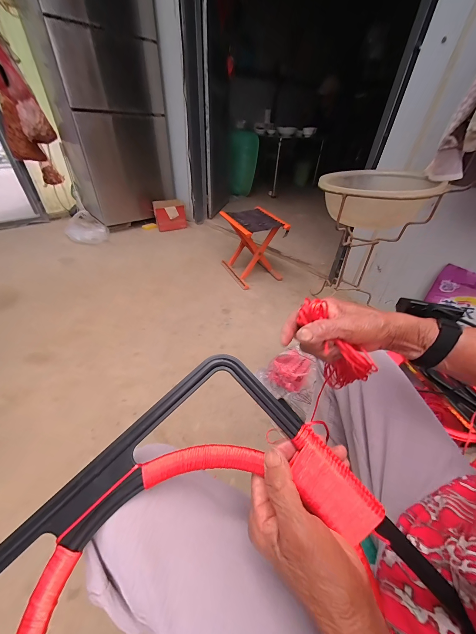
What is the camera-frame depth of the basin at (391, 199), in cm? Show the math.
Opposite edges: (318, 185), (445, 192)
Real size across the line of sight: about 40.3 cm
Apparent size = sqrt((445 - 318)^2 + (192 - 185)^2) = 127 px
Focal length: about 240 px
Distance from the camera = focal length * real size / apparent size = 240 * 40.3 / 127 = 76.2 cm
